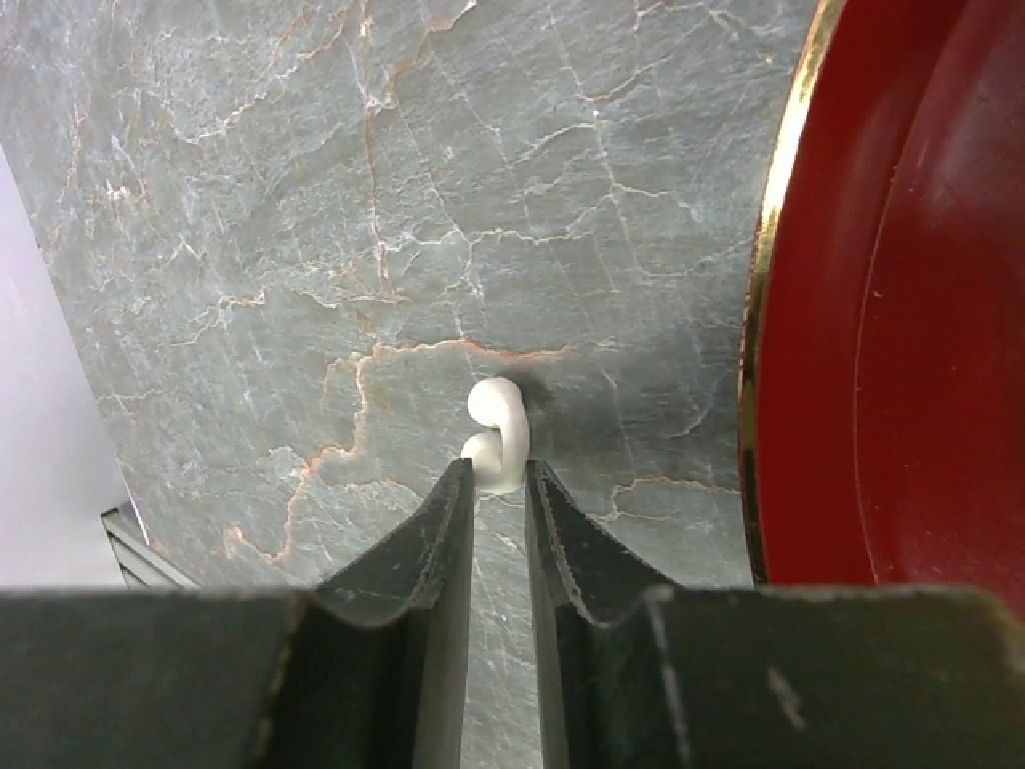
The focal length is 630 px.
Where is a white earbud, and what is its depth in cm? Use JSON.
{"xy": [497, 399], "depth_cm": 15.1}
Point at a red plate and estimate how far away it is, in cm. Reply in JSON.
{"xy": [884, 351], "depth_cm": 9.7}
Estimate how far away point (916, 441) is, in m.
0.10
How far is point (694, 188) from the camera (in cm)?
11.1
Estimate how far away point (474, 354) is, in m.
0.16
